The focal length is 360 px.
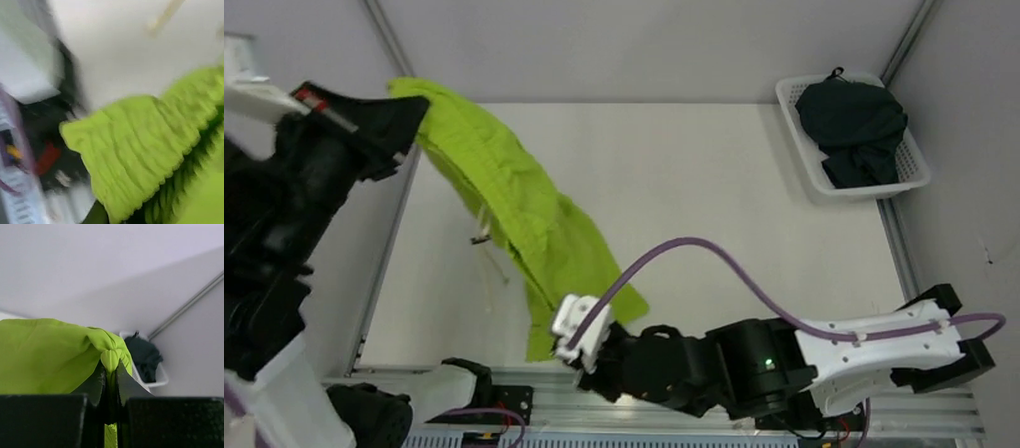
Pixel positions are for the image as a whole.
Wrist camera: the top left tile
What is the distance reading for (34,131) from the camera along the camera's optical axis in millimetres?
447

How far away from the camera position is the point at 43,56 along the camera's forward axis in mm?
362

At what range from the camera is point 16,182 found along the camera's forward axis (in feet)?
1.571

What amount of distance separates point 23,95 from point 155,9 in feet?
1.152

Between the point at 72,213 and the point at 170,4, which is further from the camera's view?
the point at 170,4

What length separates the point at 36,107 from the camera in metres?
0.401

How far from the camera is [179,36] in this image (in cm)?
61.9

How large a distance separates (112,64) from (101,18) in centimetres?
9.6

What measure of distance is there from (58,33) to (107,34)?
0.083 metres

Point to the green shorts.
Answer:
[186,138]

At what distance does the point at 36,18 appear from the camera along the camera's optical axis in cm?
61.5

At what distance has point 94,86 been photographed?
1.876ft

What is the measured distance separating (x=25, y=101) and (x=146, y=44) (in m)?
0.284

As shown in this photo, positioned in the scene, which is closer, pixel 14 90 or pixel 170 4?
pixel 14 90

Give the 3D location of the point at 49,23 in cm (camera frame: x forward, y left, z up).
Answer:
(62.1, 10.3, 14.7)

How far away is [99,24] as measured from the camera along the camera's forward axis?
0.627 meters

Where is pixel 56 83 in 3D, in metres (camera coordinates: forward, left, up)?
(0.375, 0.057, 0.029)
